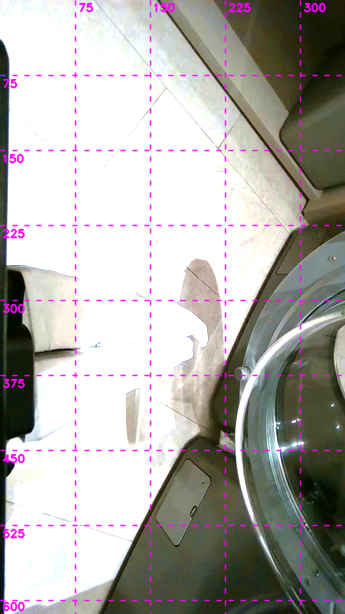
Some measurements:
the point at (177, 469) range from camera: 32.8 inches
